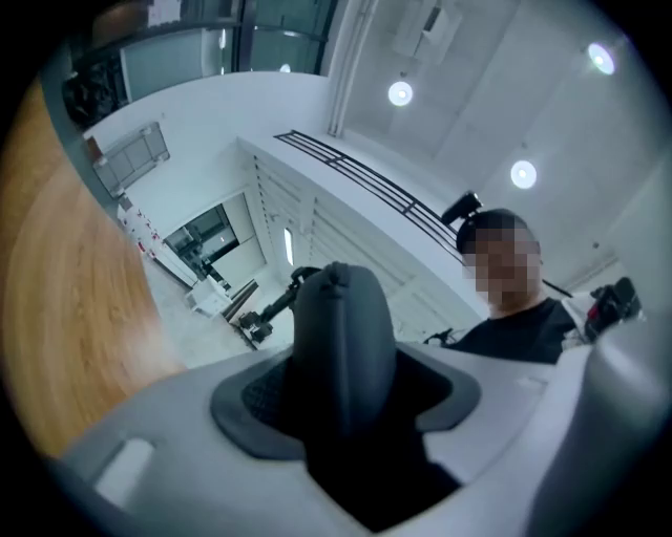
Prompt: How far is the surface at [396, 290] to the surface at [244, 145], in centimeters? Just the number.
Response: 351.4

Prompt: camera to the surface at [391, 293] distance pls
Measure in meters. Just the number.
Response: 2.340

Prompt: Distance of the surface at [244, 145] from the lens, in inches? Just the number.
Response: 82.4

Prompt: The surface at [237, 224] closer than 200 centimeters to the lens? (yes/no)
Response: No

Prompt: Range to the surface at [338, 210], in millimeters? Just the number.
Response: 1768

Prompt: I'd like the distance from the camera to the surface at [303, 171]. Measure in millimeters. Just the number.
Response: 1781

